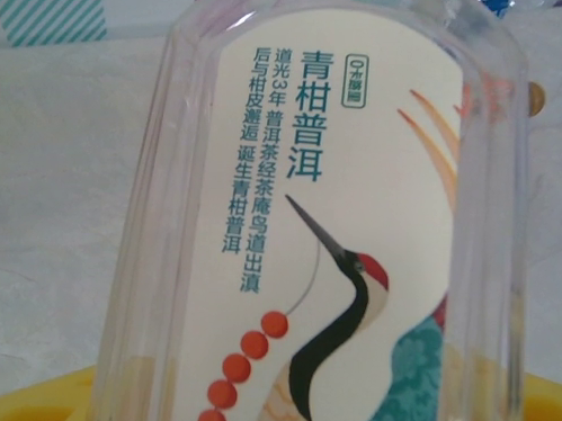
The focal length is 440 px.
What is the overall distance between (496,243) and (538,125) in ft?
1.765

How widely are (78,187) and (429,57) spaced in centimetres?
34.5

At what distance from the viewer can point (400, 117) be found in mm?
63

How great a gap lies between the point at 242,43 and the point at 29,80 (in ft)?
1.323

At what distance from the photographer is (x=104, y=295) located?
321 millimetres

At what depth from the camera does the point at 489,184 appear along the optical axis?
0.208 feet

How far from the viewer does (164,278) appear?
0.194 feet

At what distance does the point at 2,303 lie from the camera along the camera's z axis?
304mm

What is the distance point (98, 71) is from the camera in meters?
0.411

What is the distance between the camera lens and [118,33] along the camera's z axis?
1.428 ft

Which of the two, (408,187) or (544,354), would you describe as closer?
(408,187)

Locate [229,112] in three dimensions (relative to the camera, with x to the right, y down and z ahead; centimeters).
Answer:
(-0.7, -1.4, 6.3)

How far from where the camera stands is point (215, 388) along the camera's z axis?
0.056 metres

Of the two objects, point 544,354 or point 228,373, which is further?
point 544,354

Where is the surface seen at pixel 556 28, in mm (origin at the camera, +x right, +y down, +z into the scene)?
(385, -254, 616)

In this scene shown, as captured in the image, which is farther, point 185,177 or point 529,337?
point 529,337

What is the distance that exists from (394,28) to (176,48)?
0.107 feet

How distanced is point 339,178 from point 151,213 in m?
0.026

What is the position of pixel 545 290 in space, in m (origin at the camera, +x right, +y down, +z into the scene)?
(0.246, 0.075, 0.412)

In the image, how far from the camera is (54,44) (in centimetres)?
41.8

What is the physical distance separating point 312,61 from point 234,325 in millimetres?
38
